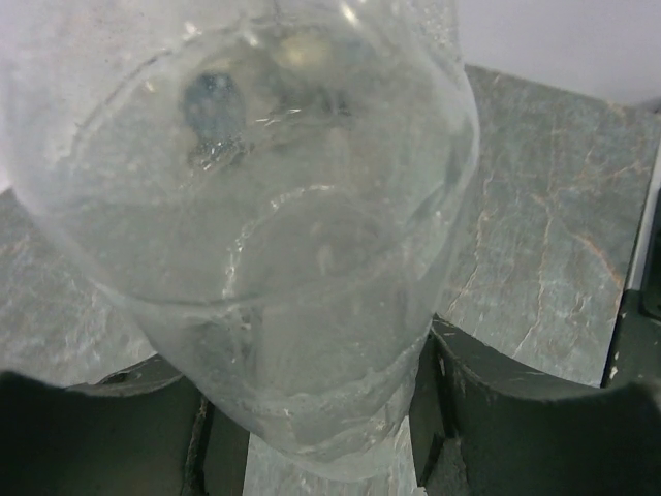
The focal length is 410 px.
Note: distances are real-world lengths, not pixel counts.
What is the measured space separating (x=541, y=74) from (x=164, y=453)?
0.756 metres

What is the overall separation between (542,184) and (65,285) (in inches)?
22.14

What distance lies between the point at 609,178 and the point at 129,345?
58.1 cm

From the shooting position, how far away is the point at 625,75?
0.598 m

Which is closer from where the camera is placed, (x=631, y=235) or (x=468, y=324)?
(x=468, y=324)

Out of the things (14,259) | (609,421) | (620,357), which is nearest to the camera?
(609,421)

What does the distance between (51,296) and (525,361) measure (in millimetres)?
482

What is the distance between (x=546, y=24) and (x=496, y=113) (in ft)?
0.543

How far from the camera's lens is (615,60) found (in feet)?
1.935

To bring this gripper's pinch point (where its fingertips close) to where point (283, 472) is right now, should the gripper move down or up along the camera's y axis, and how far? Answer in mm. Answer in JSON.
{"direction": "down", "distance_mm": 160}

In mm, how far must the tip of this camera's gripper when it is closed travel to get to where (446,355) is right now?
65

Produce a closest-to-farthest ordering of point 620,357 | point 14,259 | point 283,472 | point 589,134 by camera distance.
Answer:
1. point 283,472
2. point 620,357
3. point 14,259
4. point 589,134

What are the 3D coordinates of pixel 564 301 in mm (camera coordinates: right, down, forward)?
(228, 52, 402)

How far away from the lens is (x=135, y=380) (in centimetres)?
7.5

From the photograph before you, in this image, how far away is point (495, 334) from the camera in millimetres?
384

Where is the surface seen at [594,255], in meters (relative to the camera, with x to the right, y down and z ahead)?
(0.278, 0.007, 0.432)

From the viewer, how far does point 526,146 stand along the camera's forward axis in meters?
0.538

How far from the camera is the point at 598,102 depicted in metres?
0.589

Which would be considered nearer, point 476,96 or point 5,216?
point 5,216

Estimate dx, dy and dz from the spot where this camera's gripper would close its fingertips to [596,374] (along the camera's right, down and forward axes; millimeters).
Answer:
(234, 93, 208)

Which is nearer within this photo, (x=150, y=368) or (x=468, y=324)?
(x=150, y=368)

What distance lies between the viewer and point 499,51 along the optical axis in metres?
0.659

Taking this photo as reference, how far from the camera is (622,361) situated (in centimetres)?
36.3

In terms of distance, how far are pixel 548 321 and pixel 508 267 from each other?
0.224 feet

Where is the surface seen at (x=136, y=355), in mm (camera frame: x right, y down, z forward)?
(-190, 101, 383)

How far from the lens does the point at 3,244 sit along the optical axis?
1.541ft

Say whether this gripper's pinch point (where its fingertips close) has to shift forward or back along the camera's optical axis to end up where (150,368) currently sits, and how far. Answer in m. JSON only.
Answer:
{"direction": "back", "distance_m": 0.066}
